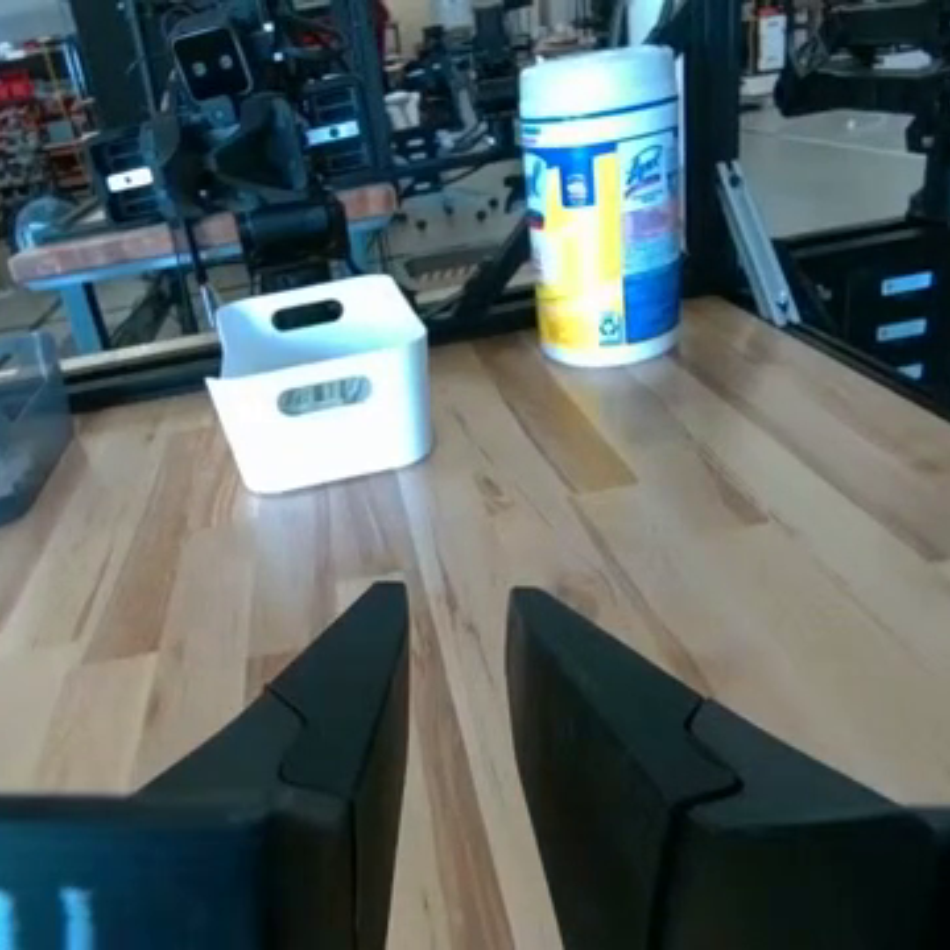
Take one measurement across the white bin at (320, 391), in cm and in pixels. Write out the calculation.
Actual size ≈ 13.0 cm
Edge pixels: (215, 406), (426, 361)
Size in the image = √((426 - 215)² + (406 - 361)²) = 216 px
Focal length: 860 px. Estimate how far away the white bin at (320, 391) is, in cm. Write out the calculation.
Depth = focal length × actual size / size in the image = 860 × 13.0 / 216 = 51.8 cm
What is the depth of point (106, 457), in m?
0.655
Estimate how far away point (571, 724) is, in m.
0.081
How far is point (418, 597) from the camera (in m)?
0.418
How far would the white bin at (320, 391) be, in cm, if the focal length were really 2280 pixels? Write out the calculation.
Depth = focal length × actual size / size in the image = 2280 × 13.0 / 216 = 137.2 cm
